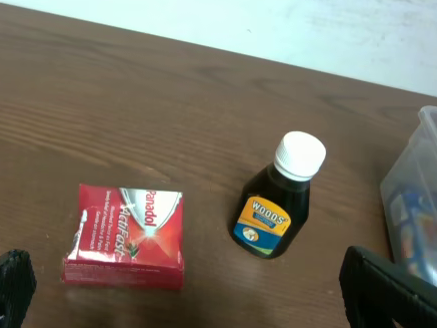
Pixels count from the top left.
> Give me the side offset to the tray at x=424, y=204, measured from the fingertips. Roughly is fine.
21 centimeters to the right.
> Along the approach vector, what's the offset from the TCP to the tray at x=424, y=204? Roughly is fine.
About 16 centimeters.
